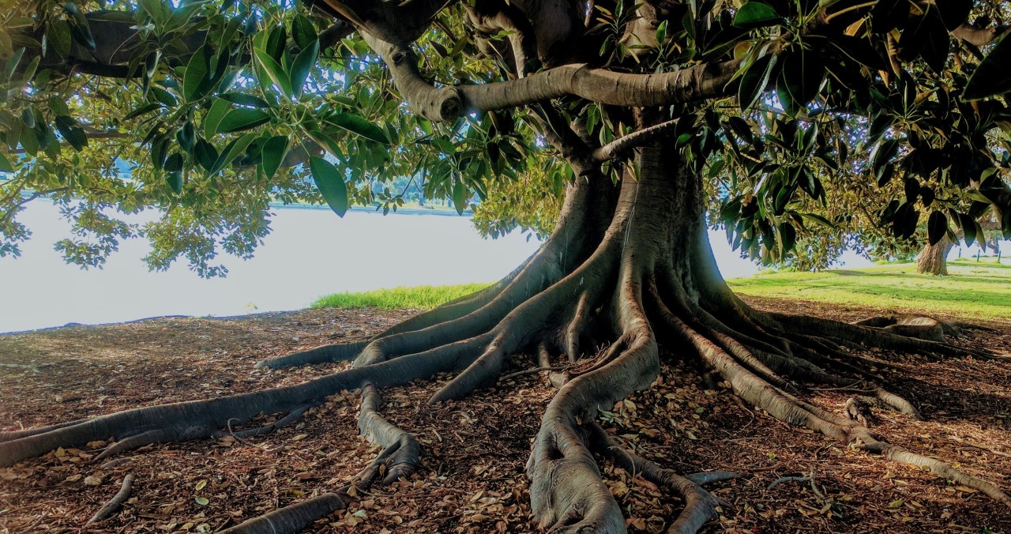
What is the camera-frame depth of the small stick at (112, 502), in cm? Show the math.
Edges: (132, 474), (90, 524)
Physical size parallel to the image plane ≈ 27.2 cm
Size in the image = √((132 - 90)² + (524 - 474)²) = 65 px
Focal length ≈ 570 px
Depth = focal length · physical size / size in the image = 570 · 27.2 / 65 = 238.5 cm
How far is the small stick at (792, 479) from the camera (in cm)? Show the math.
Edges: (767, 486), (811, 478)
Physical size parallel to the image plane ≈ 21.1 cm
Size in the image = √((811 - 767)² + (486 - 478)²) = 45 px
Depth = focal length · physical size / size in the image = 570 · 21.1 / 45 = 267.3 cm
